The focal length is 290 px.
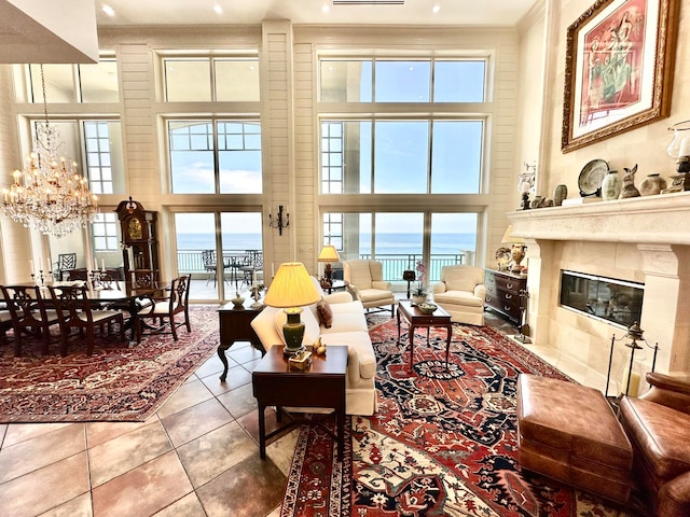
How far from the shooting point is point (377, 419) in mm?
2309

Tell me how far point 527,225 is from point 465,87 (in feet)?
10.8

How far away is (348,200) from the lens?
18.7ft

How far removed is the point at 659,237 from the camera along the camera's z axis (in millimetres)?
2232

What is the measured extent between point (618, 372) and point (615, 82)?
2.88m

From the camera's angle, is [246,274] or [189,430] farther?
[246,274]

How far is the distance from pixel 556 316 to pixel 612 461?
2.62m

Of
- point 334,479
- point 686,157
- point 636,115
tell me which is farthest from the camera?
point 636,115

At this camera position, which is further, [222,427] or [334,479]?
[222,427]

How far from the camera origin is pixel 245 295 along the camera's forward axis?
3490 mm

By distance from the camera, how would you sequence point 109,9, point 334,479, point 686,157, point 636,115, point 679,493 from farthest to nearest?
point 109,9 → point 636,115 → point 686,157 → point 334,479 → point 679,493

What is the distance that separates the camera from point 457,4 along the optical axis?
4609 mm

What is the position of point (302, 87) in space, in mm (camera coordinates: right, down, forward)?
(-795, -3189, 5387)

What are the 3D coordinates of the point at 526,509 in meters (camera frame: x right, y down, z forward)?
(0.98, 1.36, 1.56)

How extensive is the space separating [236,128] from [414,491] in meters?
6.13

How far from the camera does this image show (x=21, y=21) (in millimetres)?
1203

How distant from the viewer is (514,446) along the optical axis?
202 centimetres

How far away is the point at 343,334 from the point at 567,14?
4.56 meters

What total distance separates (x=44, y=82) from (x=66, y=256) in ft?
11.0

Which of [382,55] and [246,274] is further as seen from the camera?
[246,274]

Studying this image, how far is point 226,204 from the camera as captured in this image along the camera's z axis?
223 inches

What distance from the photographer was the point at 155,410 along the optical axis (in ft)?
7.96

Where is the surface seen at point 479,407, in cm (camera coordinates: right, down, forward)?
(115, 128, 246)
